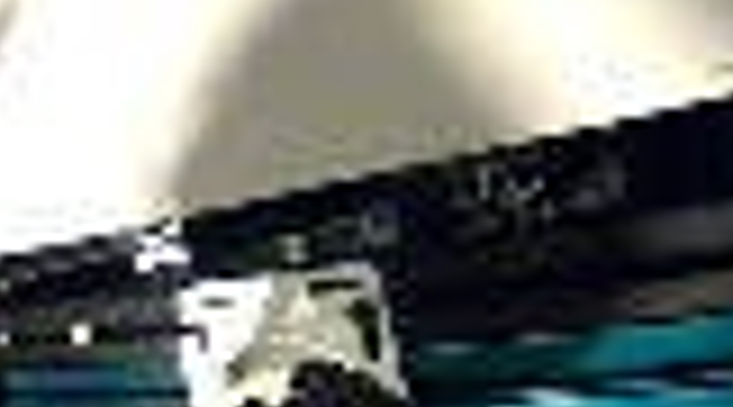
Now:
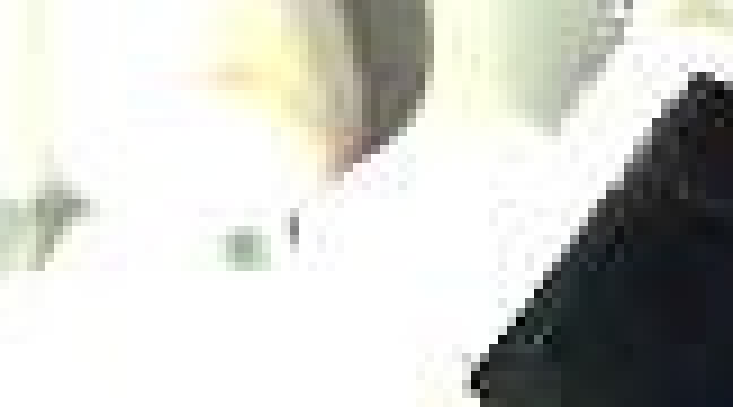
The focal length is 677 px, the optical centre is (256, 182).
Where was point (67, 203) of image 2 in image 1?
[2, 13]
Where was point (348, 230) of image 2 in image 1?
out of view
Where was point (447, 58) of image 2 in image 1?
out of view
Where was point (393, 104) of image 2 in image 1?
out of view
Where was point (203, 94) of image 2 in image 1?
out of view
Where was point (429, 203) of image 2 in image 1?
out of view
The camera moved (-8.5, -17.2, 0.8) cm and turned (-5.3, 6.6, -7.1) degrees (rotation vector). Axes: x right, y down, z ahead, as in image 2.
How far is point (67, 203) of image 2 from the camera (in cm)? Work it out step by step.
Same point in image 1: (2, 13)
Lens distortion: too large to triangulate
Depth ≈ 36.4 cm
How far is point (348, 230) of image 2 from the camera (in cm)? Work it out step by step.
Same point in image 1: out of view, so can't triangulate
Depth ≈ 28.6 cm
